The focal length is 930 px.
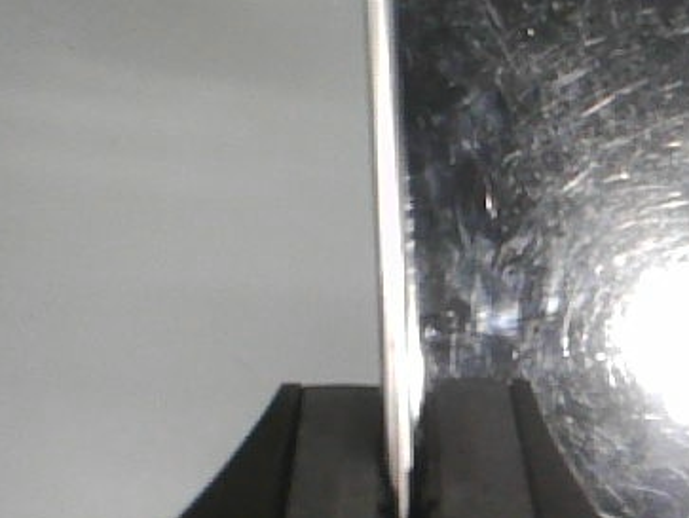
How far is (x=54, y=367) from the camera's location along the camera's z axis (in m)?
1.335

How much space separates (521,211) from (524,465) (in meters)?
0.080

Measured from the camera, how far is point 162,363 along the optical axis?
4.562 feet

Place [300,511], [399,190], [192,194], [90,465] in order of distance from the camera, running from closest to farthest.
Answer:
[300,511] < [399,190] < [90,465] < [192,194]

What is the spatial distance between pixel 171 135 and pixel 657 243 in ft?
5.574

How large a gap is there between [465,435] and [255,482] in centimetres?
2.3

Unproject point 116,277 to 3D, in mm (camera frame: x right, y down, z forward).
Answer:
(-344, 27, 1447)

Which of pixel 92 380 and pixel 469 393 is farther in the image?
pixel 92 380

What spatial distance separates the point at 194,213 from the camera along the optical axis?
1.687 m

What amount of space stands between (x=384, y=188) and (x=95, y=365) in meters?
1.293

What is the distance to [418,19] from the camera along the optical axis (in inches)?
6.80

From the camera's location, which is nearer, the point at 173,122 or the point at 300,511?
the point at 300,511

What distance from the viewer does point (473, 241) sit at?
0.543 ft

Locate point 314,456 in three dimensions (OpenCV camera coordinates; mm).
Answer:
(-3, 20, 100)

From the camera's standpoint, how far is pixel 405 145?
0.165m

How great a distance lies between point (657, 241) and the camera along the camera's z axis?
174 mm

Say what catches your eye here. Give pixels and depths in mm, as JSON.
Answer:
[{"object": "silver tray", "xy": [657, 133], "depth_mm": 180}]

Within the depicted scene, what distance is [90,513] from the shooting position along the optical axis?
4.191 feet
